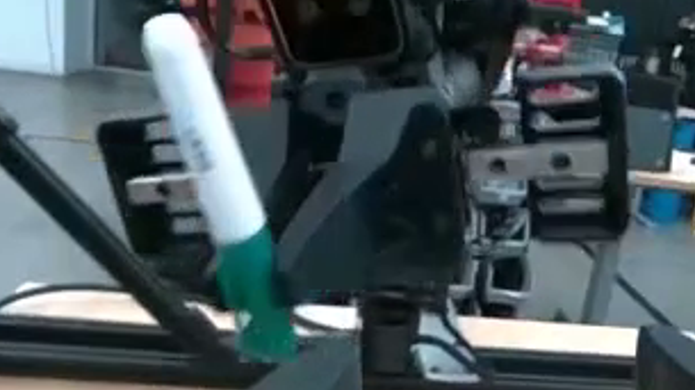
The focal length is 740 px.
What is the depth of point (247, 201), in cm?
16.9
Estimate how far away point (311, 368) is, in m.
0.087
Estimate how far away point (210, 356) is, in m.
0.598
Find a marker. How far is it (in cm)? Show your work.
Location: (231, 206)
Edges: (197, 195), (251, 178)
Size in the image = sqrt((251 - 197)**2 + (195 - 178)**2) = 57 px
True size ~ 1.3 cm
Depth = focal length * true size / size in the image = 740 * 1.3 / 57 = 16.9 cm
